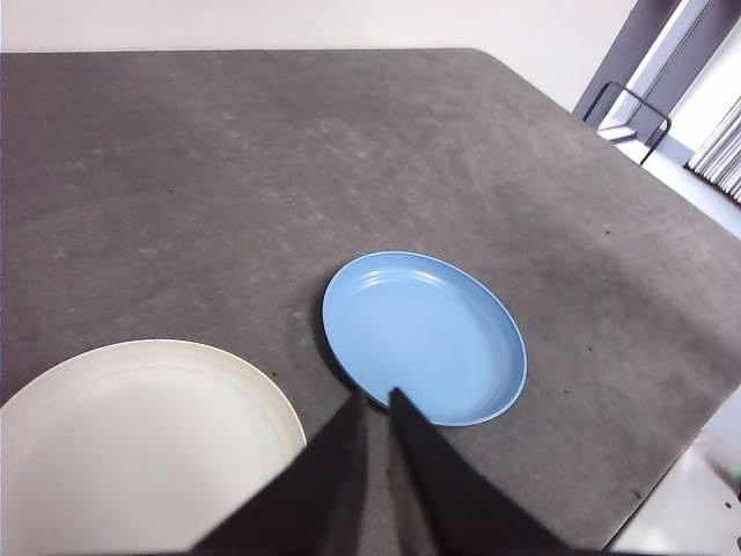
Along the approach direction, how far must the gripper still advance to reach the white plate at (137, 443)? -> 19.4 centimetres
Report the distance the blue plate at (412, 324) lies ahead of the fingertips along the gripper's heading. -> 36.0 centimetres
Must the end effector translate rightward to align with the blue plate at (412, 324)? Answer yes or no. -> yes
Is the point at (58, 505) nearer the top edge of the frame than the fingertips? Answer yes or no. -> no
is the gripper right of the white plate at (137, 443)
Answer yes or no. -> yes
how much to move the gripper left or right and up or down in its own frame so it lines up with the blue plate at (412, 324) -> 3.2 centimetres right, 15.1 centimetres down
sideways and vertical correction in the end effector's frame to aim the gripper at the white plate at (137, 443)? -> 16.7 centimetres left, 16.1 centimetres down
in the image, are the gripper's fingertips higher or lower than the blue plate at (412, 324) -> lower
